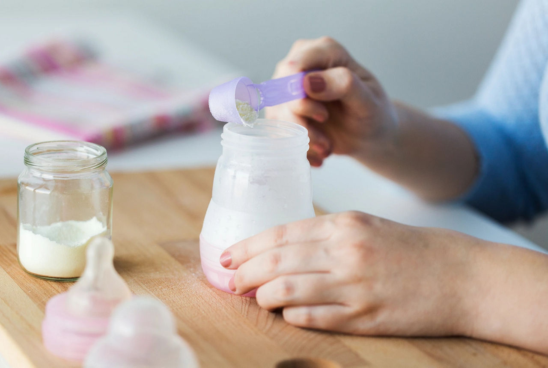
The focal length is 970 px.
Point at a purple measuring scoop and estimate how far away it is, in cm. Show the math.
Pixel: (253, 95)
Edge pixels: (209, 106), (301, 84)
Span in the image = √((301 - 209)² + (106 - 84)²) = 95 px
Real span ≈ 6.7 cm
Distance = focal length × real span / span in the image = 970 × 6.7 / 95 = 68.4 cm
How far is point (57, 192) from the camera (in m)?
0.682
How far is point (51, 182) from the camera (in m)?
0.681
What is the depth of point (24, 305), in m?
0.644
